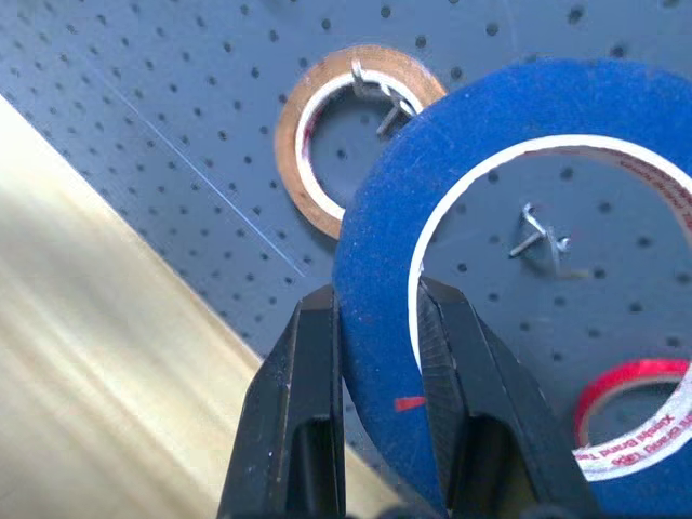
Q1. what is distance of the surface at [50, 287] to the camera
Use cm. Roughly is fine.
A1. 31 cm

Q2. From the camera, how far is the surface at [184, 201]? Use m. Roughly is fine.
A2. 0.31 m

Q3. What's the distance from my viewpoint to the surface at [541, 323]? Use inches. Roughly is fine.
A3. 9 in

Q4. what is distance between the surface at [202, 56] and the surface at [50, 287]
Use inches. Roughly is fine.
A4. 8 in

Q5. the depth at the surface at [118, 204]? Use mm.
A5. 338 mm

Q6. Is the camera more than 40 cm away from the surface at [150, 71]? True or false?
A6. False

